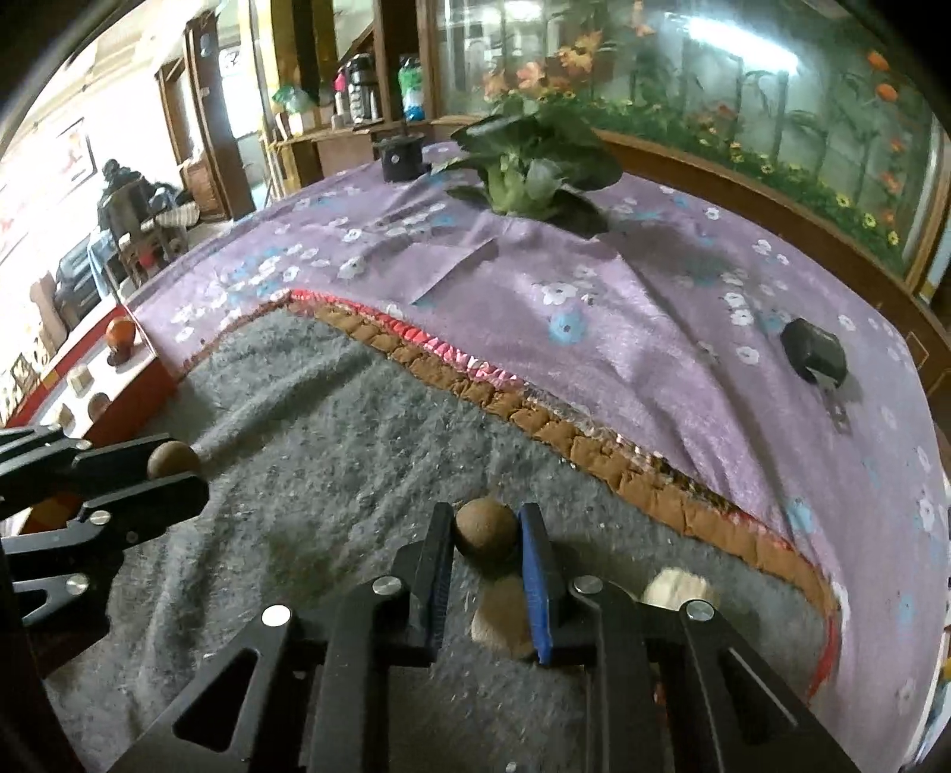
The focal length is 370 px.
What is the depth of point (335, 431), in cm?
16.1
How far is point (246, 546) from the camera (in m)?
0.13
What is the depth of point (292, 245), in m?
0.31
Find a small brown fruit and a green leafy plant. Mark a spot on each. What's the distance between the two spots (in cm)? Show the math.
Small brown fruit: at (487, 527), depth ≈ 11.0 cm
Green leafy plant: at (533, 154), depth ≈ 24.1 cm
Gap in the image plane ≈ 25.6 cm
Depth gap = 24.1 − 11.0 = 13.1 cm
Straight-line distance = √(gap in the image plane² + depth gap²) = √(25.6² + 13.1²) = 28.8 cm
